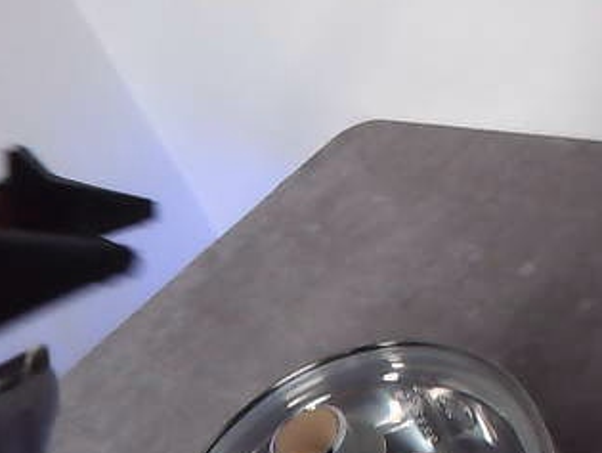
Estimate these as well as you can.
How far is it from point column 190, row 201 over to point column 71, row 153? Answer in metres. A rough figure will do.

approx 0.3 m

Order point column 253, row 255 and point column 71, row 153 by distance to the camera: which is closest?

The closer one is point column 253, row 255.

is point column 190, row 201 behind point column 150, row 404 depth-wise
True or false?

true

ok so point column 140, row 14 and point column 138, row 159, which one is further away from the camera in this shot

The more distant is point column 138, row 159.

